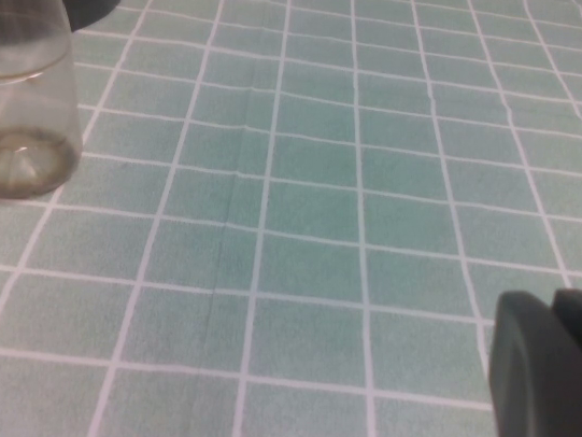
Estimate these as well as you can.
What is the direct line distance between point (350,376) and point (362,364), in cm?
About 0.8 centimeters, straight-line.

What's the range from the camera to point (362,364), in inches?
Its depth is about 9.9 inches.

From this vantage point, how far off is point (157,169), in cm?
About 32.9 centimeters from the camera.

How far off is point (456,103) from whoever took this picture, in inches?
Approximately 16.0 inches.

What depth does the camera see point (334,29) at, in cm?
The camera is 46.8 centimeters from point (334,29).

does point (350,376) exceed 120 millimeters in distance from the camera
Yes

